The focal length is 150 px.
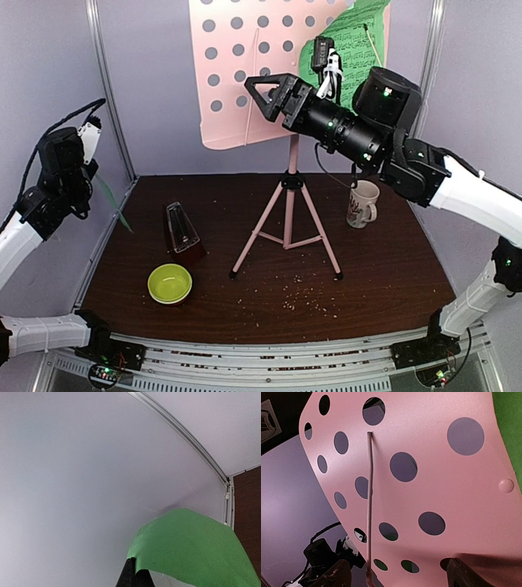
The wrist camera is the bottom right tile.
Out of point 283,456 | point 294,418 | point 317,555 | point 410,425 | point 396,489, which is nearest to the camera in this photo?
point 410,425

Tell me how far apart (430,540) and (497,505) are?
55 mm

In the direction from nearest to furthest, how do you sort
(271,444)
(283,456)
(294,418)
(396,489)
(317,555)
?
(396,489)
(317,555)
(283,456)
(271,444)
(294,418)

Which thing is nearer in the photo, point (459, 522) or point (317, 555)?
point (459, 522)

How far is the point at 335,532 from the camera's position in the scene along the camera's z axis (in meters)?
0.627

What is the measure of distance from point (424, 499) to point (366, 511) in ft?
0.193

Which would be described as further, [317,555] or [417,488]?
[317,555]

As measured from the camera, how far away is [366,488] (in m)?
0.120

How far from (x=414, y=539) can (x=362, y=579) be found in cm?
69.4

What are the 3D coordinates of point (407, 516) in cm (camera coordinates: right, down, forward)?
(1.1, 1.9, 10.7)

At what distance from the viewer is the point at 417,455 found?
85 mm

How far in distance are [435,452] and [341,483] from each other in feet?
0.305

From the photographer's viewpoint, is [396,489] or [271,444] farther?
[271,444]

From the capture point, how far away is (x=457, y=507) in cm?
8.3

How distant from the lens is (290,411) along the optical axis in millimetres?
2040

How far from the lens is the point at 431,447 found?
0.258ft

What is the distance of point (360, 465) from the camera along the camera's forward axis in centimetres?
11.4

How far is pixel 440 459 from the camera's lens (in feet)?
0.258

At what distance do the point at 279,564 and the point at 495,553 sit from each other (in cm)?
76.2

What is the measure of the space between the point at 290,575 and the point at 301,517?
11.35 inches

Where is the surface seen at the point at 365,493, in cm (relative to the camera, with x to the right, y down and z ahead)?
(-2.2, 0.3, 12.3)

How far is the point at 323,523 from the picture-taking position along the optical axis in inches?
23.97

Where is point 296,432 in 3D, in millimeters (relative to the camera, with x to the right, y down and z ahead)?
(-1727, -1028, 2223)
